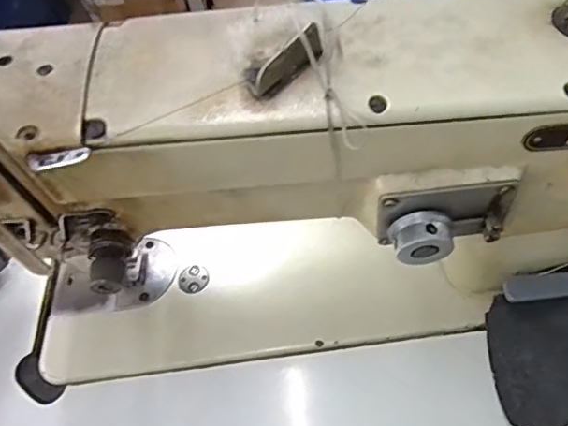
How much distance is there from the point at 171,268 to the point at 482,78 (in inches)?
12.52

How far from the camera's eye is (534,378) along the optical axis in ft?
1.20

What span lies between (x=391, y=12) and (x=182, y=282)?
0.29m

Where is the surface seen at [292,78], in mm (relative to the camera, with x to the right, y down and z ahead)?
(5, -66, 255)

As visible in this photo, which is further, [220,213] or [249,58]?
[220,213]

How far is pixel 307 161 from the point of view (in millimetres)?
272

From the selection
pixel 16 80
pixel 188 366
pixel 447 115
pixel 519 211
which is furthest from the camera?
pixel 188 366

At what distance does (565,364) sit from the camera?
14.43 inches

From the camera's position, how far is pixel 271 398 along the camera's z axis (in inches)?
16.45

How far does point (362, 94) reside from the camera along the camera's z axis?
0.25m

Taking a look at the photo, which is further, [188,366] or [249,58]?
[188,366]

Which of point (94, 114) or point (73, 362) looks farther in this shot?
point (73, 362)

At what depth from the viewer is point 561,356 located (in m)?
0.37

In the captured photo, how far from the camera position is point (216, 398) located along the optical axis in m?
0.41

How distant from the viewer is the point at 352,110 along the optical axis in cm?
24.6

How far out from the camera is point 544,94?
0.24 m

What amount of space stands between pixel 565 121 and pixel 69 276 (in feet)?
1.32

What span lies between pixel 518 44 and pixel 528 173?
7.6 cm

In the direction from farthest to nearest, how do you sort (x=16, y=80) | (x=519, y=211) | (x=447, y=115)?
(x=519, y=211) > (x=16, y=80) > (x=447, y=115)

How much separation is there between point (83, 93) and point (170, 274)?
0.756 ft

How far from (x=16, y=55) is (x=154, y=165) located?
0.285 feet

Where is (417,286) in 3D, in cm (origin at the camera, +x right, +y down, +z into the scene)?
(11.4, 6.1, 43.8)

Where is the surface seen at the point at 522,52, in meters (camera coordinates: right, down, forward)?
(0.120, -0.080, 0.246)
